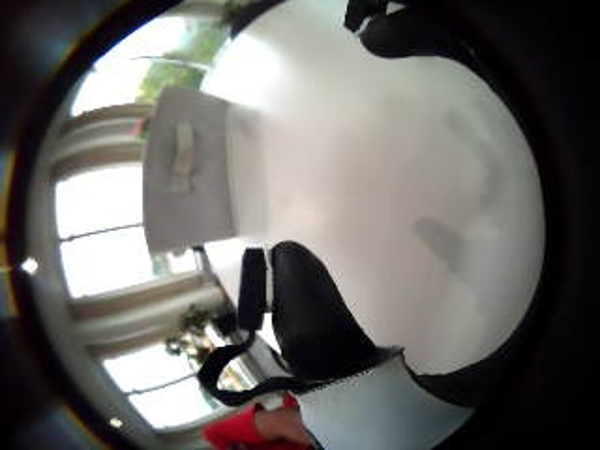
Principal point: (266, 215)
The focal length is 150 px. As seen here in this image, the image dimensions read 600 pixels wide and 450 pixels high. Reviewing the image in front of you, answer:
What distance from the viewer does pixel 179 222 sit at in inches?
7.63

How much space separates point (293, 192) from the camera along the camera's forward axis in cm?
15.5

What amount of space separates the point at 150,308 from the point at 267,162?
2351 mm

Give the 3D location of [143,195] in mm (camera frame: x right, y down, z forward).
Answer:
(-174, -28, 164)

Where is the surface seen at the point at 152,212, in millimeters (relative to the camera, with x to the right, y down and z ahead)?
(-160, -4, 171)

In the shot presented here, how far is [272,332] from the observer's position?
0.670ft

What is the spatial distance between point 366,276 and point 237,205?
0.204m

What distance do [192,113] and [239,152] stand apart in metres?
0.129

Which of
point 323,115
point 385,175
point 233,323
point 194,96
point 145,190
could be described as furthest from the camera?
point 233,323

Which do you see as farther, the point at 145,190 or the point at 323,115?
the point at 145,190

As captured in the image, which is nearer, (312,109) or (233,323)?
(312,109)

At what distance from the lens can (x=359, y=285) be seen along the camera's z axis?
10.8 centimetres

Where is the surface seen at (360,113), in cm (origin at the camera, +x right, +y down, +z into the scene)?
(8.1, -8.8, 9.4)

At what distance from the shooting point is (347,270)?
116mm

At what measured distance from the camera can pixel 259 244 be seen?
0.205 m

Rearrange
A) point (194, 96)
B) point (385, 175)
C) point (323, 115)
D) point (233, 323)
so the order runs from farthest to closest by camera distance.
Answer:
point (233, 323)
point (194, 96)
point (323, 115)
point (385, 175)

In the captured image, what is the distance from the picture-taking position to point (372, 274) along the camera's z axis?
3.93 inches

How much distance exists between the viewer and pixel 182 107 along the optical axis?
0.671 ft

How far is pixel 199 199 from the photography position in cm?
21.8

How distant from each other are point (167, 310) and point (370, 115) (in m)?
2.392

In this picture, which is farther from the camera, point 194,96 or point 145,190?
point 194,96

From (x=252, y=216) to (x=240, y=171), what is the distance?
77 mm

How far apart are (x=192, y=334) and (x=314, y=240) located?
99.02 inches
